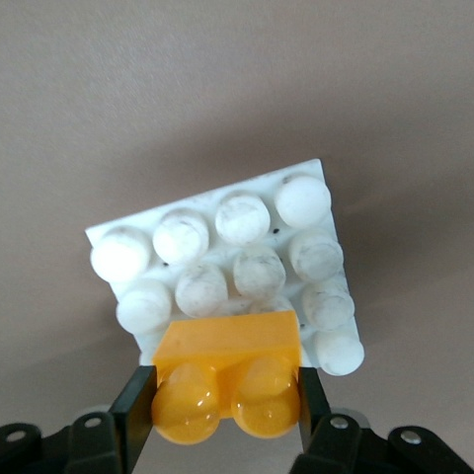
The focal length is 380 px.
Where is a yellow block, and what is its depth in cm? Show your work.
Pixel: (224, 367)
Opposite edges: (159, 383), (296, 373)
Apparent span = √((296 − 159)² + (383 − 373)²) = 137 px
Physical span ≈ 5.2 cm
Distance = focal length × physical span / apparent span = 380 × 5.2 / 137 = 14.4 cm
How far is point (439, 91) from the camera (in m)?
0.202
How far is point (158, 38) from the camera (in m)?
0.179
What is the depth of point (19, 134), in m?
0.187
